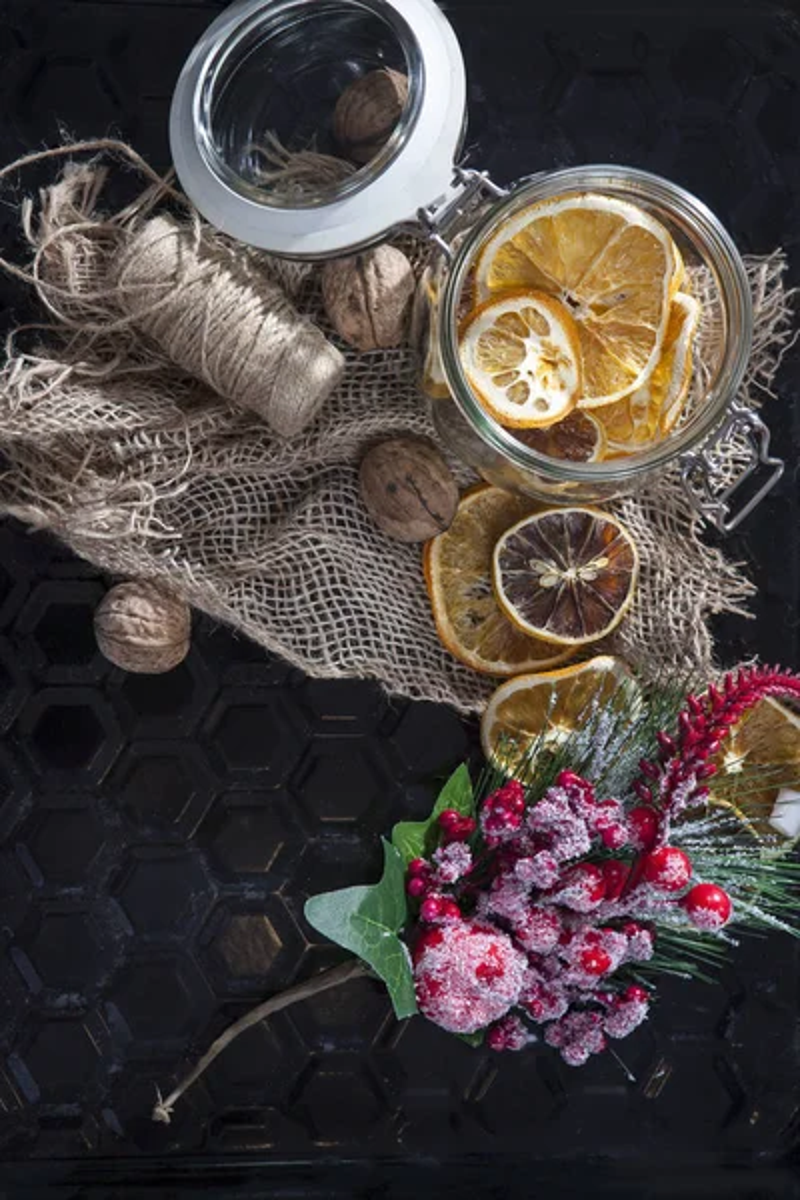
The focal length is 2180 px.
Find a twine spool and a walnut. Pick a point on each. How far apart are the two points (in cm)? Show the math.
Twine spool: pixel (227, 325), depth: about 73.7 cm
Walnut: pixel (369, 297), depth: about 73.6 cm
Difference across the image: about 4.9 cm
Depth difference = 73.7 - 73.6 = 0.1 cm
Total distance = sqrt(difference across the image^2 + depth difference^2) = sqrt(4.9^2 + 0.1^2) = 4.9 cm
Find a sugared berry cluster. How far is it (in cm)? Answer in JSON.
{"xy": [547, 915], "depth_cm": 72.8}
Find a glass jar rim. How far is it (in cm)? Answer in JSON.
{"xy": [729, 293], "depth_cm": 72.1}
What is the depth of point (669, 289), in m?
0.72
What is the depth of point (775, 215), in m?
0.82
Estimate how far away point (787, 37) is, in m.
0.83
